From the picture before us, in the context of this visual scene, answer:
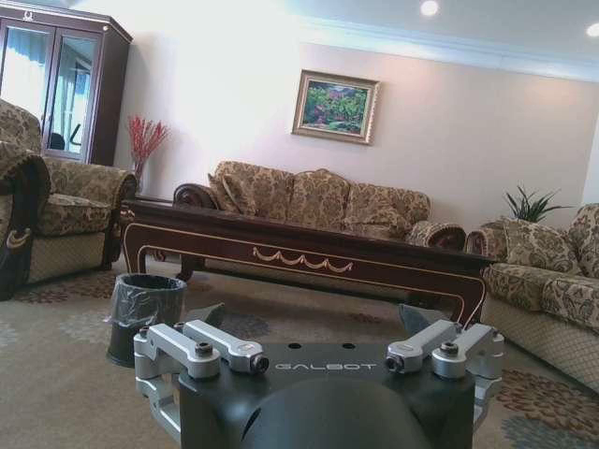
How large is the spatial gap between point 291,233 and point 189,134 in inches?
100.58

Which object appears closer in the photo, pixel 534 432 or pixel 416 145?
pixel 534 432

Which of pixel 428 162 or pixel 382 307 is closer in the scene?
pixel 382 307

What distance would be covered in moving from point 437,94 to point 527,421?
321.0 cm

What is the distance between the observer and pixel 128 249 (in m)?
1.698

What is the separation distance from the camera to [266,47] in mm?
3704

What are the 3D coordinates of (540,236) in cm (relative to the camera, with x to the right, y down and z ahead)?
(156.0, 5.7, 231.0)

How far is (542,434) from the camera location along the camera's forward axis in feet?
3.725

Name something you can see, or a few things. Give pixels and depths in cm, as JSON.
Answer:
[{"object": "cabinet", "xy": [56, 84], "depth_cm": 340.1}, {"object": "table", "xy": [299, 247], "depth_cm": 166.3}, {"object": "bin", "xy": [145, 313], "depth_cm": 115.9}]

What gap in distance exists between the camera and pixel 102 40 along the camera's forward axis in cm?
332.7

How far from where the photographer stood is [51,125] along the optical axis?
3.424 meters

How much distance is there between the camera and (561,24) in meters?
3.149

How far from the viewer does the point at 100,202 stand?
7.142 ft

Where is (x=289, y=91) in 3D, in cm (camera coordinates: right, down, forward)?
(-5.4, -137.9, 370.6)

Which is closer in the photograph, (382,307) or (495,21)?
(382,307)

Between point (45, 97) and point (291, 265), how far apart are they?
3168mm

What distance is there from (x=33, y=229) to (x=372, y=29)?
3419mm

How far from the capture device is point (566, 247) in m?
2.274
